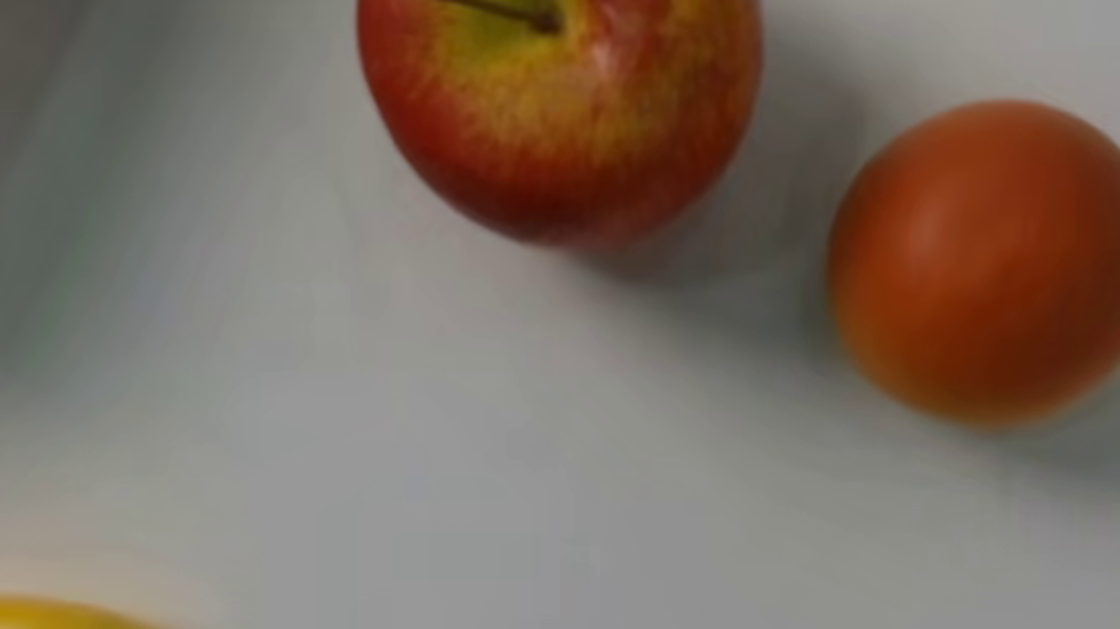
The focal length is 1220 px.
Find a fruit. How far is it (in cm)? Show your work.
Position in the image: (992, 257)
Endpoints: (993, 102), (993, 424)
Span in pixels = 424 - 102 = 322 px
True span ~ 6.2 cm
Distance from the camera = focal length * true span / span in pixels = 1220 * 6.2 / 322 = 23.5 cm
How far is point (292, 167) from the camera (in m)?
0.29
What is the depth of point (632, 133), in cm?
21.7
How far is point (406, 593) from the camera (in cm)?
29.5
